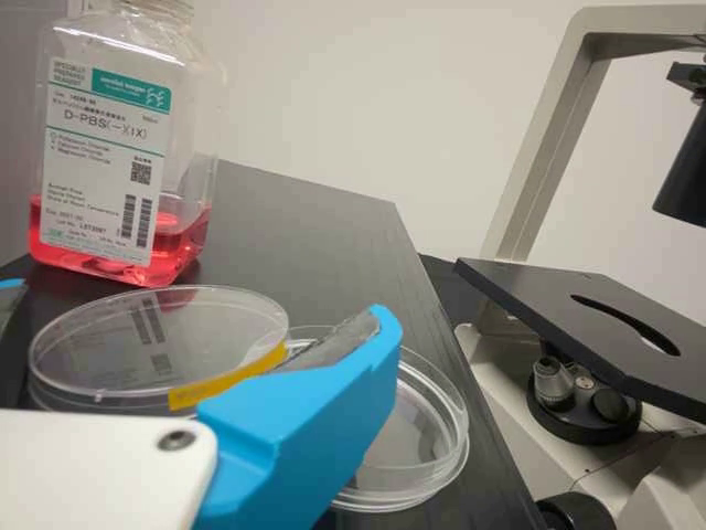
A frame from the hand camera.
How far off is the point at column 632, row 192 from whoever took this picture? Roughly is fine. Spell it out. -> One hundred nine centimetres.
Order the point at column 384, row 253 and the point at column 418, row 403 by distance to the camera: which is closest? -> The point at column 418, row 403.
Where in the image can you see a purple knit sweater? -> No purple knit sweater in this image.
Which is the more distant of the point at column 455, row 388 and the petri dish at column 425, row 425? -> The point at column 455, row 388.
